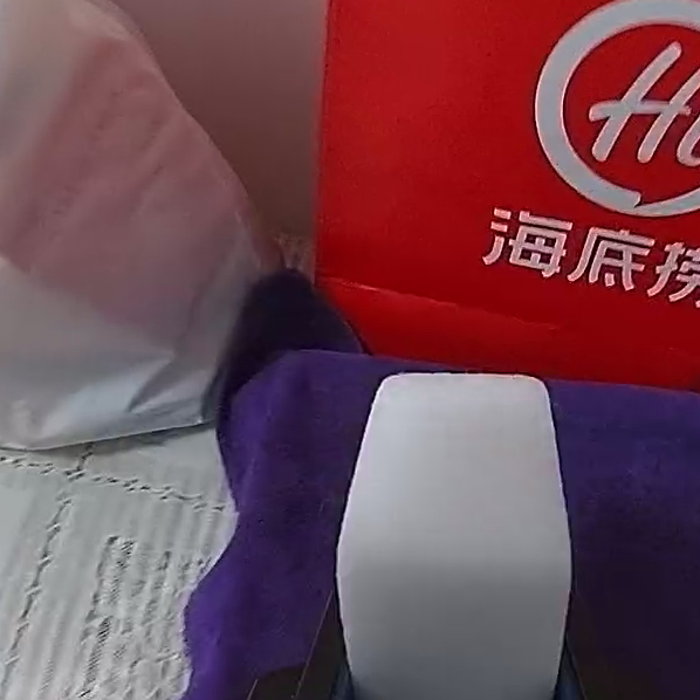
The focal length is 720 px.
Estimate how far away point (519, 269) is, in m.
0.27
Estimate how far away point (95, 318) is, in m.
0.21
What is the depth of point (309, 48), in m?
0.29
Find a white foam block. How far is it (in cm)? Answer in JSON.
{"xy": [454, 527], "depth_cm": 9.0}
